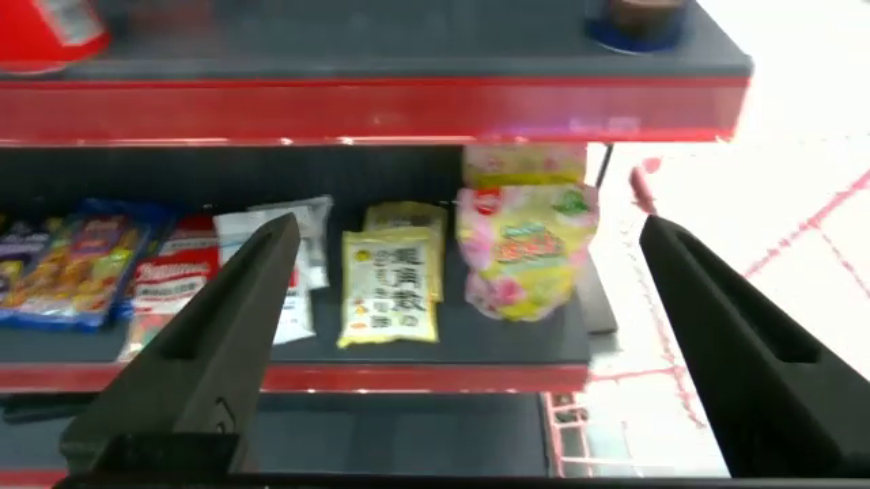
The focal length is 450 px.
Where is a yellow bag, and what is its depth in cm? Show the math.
Location: (392, 288)
Opposite edges: (344, 289), (429, 284)
Size in pixels = √((429 - 344)² + (289 - 284)²) = 85 px
Physical size ≈ 12.1 cm
Distance from the camera = focal length × physical size / size in pixels = 450 × 12.1 / 85 = 64.1 cm
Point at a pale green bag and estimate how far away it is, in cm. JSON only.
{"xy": [524, 251], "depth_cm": 54.3}
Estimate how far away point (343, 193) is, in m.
0.744
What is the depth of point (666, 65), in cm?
26.0
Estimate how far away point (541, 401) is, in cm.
92.0
